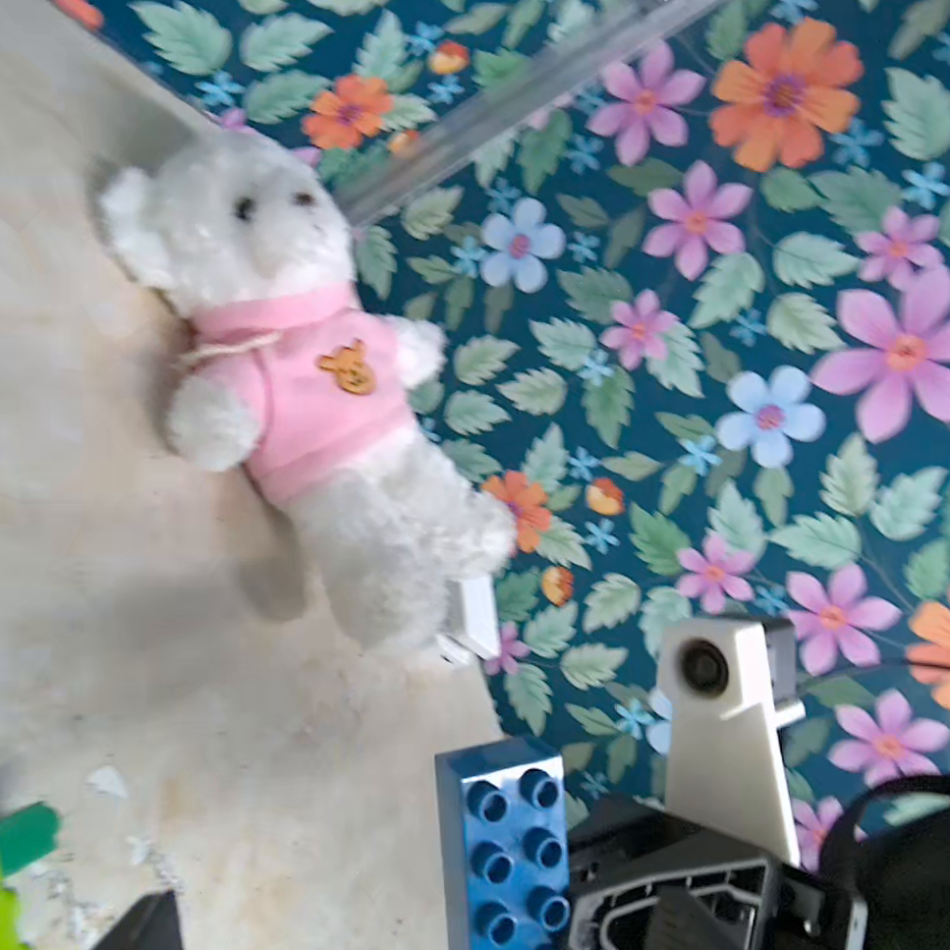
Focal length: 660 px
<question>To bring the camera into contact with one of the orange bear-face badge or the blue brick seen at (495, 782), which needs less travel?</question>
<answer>the blue brick</answer>
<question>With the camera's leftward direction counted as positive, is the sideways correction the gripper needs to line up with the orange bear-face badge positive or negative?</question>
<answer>positive</answer>
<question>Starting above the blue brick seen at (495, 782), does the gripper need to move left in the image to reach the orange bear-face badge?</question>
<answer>yes</answer>
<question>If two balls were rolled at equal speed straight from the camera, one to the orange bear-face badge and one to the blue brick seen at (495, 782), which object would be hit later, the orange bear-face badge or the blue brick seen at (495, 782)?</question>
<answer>the orange bear-face badge</answer>
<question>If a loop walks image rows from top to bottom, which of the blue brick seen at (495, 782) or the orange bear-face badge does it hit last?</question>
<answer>the blue brick</answer>
